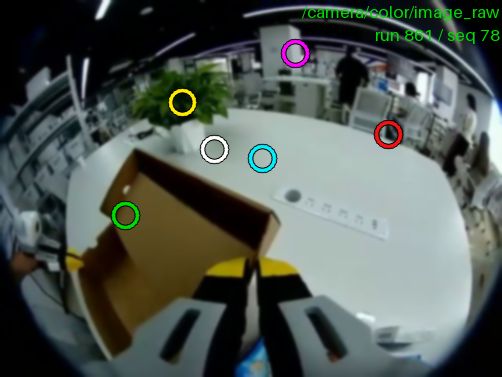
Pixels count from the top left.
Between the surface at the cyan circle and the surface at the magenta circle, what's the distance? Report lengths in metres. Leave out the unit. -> 5.500
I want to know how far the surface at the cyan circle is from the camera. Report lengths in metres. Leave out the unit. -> 0.529
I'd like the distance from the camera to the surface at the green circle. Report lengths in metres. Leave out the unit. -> 0.240
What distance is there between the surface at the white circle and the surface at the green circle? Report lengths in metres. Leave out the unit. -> 0.425
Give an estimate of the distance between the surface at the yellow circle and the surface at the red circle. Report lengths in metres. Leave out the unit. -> 2.454
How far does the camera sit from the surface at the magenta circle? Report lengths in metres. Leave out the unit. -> 3.876
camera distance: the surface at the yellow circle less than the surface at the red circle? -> yes
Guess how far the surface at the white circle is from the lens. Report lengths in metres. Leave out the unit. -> 0.606
